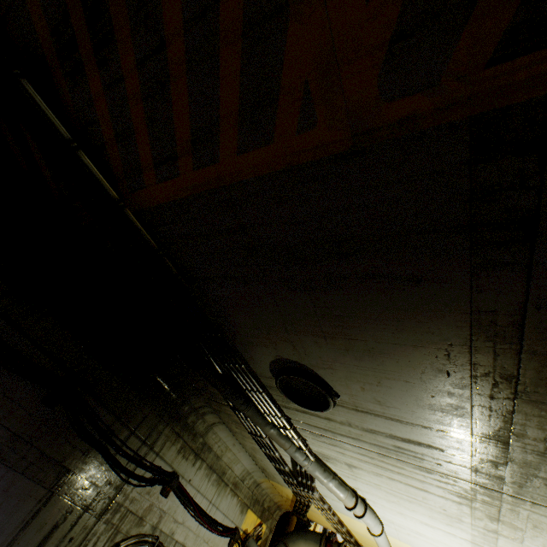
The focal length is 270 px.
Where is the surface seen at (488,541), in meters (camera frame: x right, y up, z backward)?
(3.05, -3.80, -3.88)

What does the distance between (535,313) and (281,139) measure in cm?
193

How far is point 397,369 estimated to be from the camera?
257cm

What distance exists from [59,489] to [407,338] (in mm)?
5172

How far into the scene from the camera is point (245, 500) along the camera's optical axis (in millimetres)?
7262

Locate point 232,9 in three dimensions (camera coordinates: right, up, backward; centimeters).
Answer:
(-22, 141, -146)

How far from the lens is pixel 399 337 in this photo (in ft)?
7.61

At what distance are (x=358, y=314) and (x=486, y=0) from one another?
1.94 m

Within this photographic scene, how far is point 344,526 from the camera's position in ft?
21.4

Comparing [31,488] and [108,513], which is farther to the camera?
[108,513]

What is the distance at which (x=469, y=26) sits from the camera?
113 centimetres

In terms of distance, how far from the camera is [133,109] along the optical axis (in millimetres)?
2123

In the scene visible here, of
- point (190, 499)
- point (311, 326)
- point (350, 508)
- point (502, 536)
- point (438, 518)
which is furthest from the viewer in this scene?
point (190, 499)

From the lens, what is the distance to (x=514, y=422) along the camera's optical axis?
2.32 meters

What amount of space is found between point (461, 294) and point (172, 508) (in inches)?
261

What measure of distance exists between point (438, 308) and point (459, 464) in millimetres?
2334

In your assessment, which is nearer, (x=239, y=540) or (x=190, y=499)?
(x=190, y=499)

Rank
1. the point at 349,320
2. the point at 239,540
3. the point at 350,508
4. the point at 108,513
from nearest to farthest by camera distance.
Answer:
the point at 349,320 < the point at 108,513 < the point at 350,508 < the point at 239,540

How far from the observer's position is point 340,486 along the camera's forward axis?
15.7 feet

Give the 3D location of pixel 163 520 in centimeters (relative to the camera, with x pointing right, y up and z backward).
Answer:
(-211, -476, -527)

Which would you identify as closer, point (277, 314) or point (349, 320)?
point (349, 320)

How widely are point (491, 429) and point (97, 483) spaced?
5456 mm

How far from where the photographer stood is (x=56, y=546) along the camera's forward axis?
3.88 meters
